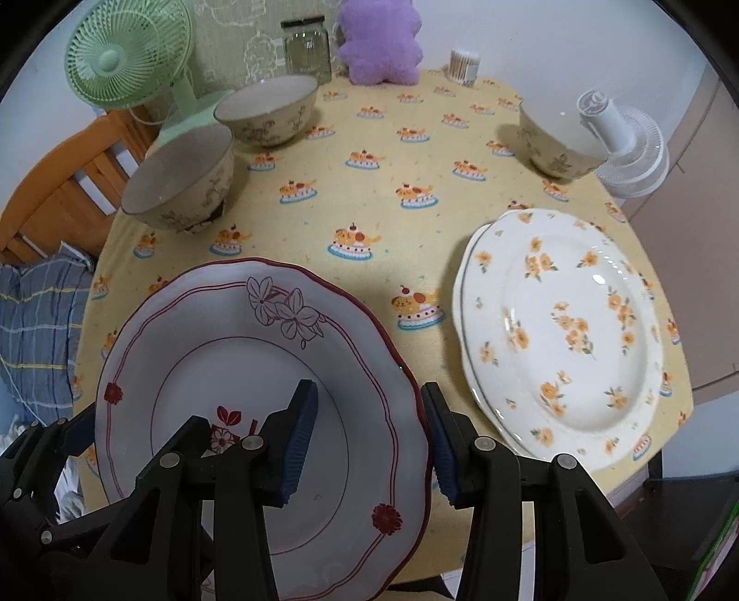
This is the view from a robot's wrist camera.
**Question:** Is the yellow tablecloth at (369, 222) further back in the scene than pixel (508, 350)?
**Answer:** yes

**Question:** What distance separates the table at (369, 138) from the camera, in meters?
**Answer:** 0.289

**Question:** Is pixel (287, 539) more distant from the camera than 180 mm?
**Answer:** no

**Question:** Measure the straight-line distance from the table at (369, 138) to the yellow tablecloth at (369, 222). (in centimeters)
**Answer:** 13.8

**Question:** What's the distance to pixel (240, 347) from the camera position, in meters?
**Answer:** 0.131

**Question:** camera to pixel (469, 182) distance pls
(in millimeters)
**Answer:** 260

